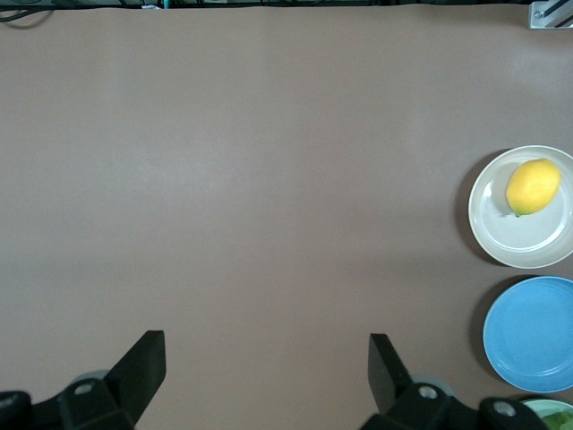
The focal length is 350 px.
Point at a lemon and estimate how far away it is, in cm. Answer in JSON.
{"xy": [533, 186], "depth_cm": 51.1}
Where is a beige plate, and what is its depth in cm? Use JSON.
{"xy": [501, 228], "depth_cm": 56.8}
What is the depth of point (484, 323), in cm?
57.1
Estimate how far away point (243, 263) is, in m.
0.604
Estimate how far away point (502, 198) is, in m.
0.565
